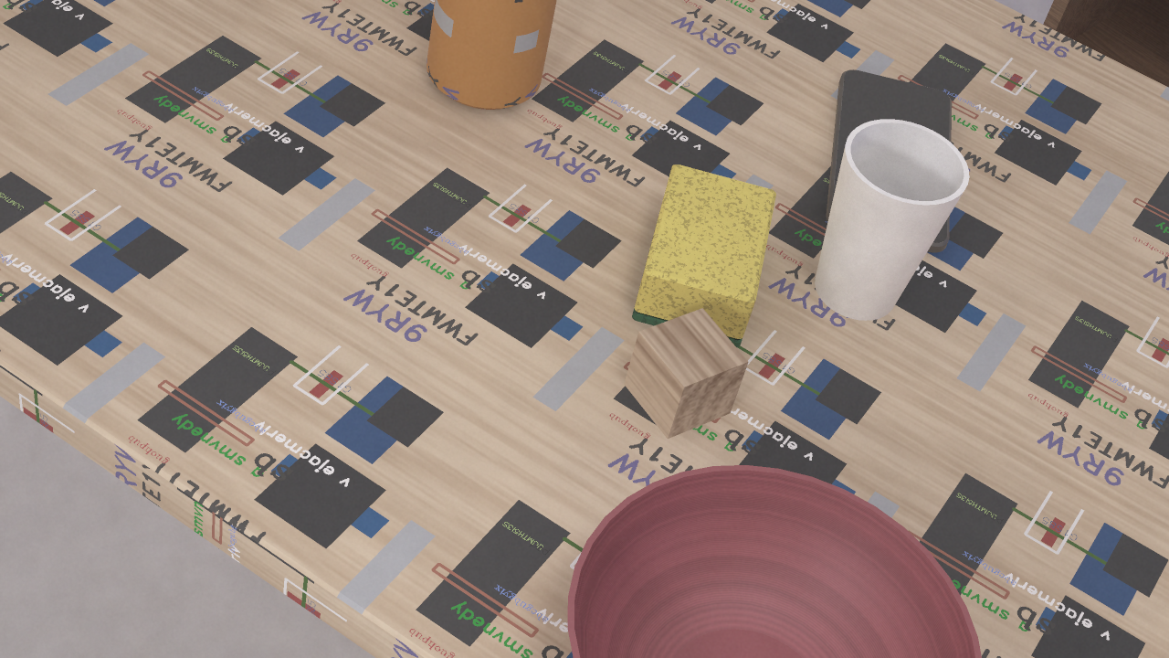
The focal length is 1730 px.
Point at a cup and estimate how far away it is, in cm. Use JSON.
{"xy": [882, 222], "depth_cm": 92.3}
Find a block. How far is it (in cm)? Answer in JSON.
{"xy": [685, 372], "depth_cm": 87.8}
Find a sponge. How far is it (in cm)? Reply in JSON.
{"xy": [706, 250], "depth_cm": 94.7}
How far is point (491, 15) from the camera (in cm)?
99.9
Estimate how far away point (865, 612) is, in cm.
81.9
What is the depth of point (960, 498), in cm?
90.7
